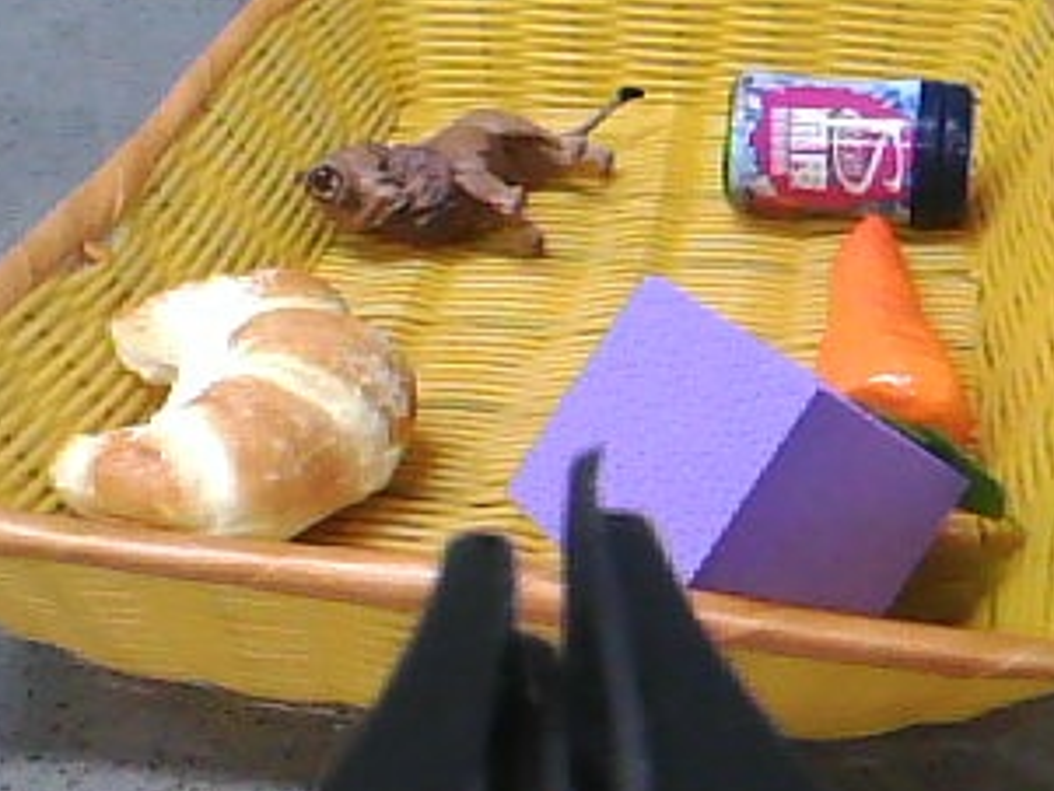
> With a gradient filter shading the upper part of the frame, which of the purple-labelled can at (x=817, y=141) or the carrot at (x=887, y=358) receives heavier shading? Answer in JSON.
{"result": "the purple-labelled can"}
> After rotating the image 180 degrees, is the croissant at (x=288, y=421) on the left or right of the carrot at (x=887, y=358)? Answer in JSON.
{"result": "right"}
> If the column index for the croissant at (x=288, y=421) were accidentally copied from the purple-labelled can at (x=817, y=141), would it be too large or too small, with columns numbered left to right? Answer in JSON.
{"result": "too large"}
